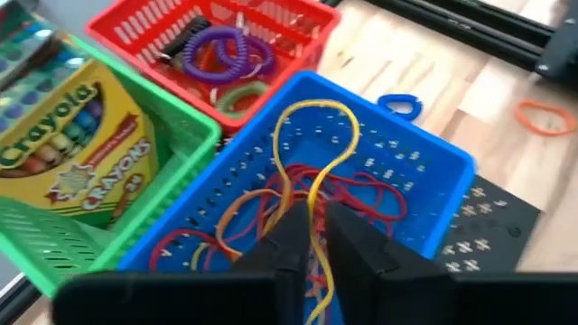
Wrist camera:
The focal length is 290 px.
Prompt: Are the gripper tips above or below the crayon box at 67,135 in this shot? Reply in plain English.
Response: In the shot, the gripper tips are below the crayon box at 67,135.

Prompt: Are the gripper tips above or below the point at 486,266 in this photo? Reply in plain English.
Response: The gripper tips appear above the point at 486,266 in the photo.

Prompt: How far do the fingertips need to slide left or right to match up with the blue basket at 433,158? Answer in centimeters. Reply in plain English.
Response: The side-to-side move that centers the gripper on the blue basket at 433,158 is 6.8 cm right.

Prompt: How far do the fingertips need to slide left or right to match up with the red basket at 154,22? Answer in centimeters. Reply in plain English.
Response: The side-to-side move that centers the gripper on the red basket at 154,22 is 12.4 cm left.

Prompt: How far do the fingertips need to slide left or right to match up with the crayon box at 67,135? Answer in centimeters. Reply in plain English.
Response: The side-to-side move that centers the gripper on the crayon box at 67,135 is 12.1 cm left.

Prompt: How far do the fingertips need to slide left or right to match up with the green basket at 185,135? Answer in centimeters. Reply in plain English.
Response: The side-to-side move that centers the gripper on the green basket at 185,135 is 8.2 cm left.

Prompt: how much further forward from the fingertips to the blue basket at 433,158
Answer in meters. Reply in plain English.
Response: The forward distance from the fingertips along the gripper's pointing direction to the blue basket at 433,158 is 0.055 m.

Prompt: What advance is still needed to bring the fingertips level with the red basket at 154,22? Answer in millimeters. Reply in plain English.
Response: Counting only the direction the gripper points, the red basket at 154,22 is ahead of the jaw tips by 171 mm.

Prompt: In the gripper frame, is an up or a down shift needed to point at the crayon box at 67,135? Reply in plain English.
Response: In the gripper's frame, the vertical direction toward the crayon box at 67,135 is up.

